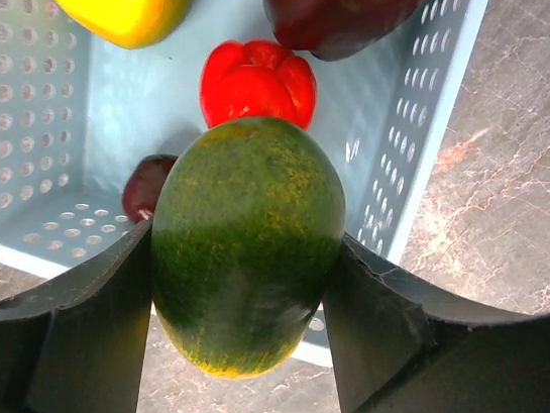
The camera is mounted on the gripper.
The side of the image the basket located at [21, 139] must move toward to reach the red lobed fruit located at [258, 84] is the right.
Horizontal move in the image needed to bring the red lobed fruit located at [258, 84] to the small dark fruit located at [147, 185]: left.
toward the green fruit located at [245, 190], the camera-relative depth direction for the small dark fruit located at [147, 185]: closer
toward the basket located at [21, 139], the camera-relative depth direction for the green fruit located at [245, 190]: farther
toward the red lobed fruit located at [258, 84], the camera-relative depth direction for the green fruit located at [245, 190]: farther
